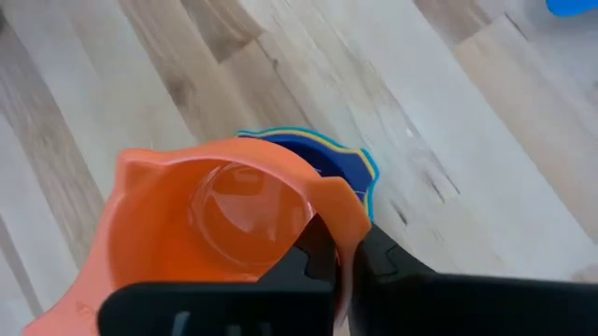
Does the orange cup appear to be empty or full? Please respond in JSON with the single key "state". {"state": "empty"}
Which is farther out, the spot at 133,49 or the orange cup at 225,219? The spot at 133,49
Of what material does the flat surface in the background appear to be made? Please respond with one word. Wood
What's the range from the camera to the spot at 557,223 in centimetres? Roughly 17.1cm
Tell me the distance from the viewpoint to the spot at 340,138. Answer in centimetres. Roughly 19.8cm
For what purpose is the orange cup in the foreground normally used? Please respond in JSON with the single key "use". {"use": "holding drinks"}
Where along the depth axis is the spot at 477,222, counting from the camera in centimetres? Roughly 17.9cm
